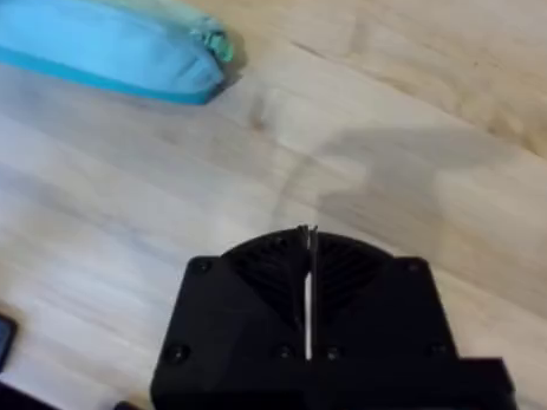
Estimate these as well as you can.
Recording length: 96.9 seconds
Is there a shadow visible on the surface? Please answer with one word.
Yes
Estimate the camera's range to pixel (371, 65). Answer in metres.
0.39 m.
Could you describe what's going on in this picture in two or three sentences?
A black gripper reaches in from the bottom of the view over a pale, wood-grained surface. A light blue, soft-looking pouch with a teal-green part lies at the upper left, and a small piece of a dark object shows at the left edge. A soft shadow falls across the surface on the right.
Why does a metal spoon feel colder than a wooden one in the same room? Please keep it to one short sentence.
Metal conducts heat away from your hand faster than wood does.
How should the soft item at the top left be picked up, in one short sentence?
Grip it gently around the middle and lift slowly, since it looks soft and may have things inside.
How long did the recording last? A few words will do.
96.9 seconds
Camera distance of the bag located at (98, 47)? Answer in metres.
0.36 m.
